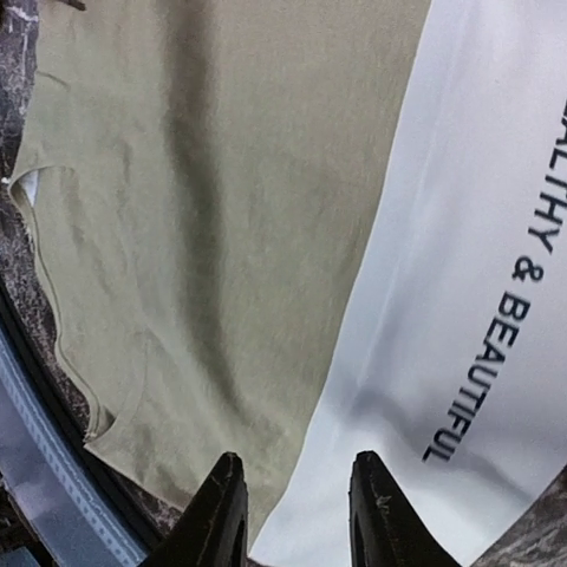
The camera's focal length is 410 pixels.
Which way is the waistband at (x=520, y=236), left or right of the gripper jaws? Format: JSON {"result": "right"}
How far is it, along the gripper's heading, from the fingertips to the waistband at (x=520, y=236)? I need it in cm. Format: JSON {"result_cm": 1.5}
